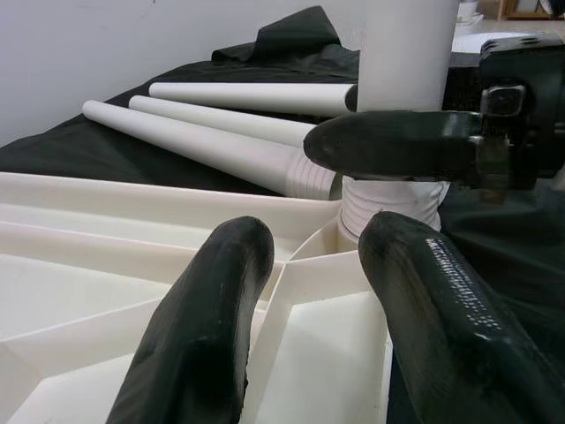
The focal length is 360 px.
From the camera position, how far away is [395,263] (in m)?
0.076

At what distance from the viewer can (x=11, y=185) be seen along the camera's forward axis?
11.38 inches

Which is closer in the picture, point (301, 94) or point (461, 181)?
point (461, 181)

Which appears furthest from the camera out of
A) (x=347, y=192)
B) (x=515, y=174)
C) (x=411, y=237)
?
(x=347, y=192)

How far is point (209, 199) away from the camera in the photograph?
0.835 ft

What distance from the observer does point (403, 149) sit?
13.6cm

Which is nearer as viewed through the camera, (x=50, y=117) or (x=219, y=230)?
(x=219, y=230)

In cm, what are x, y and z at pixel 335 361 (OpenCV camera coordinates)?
(2.2, 6.4, 15.2)

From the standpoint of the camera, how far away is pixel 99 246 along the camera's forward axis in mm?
238

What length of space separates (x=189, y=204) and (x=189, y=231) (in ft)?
0.065

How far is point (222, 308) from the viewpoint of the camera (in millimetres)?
61

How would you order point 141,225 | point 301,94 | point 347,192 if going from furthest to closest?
point 301,94 → point 141,225 → point 347,192

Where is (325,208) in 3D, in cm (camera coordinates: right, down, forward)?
(2.3, -0.2, 20.1)

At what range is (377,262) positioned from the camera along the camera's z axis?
3.49 inches

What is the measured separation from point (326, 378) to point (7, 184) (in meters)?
0.299

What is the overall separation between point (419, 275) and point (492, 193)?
105 mm

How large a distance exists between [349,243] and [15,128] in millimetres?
529

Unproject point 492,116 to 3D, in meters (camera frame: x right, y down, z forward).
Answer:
(0.077, -0.035, 0.130)

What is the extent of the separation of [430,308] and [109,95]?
26.31 inches

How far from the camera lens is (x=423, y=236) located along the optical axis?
7.4 cm

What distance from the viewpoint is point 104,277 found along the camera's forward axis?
0.226 m

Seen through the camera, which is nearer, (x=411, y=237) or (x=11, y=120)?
(x=411, y=237)

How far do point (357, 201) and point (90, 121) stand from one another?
0.432m
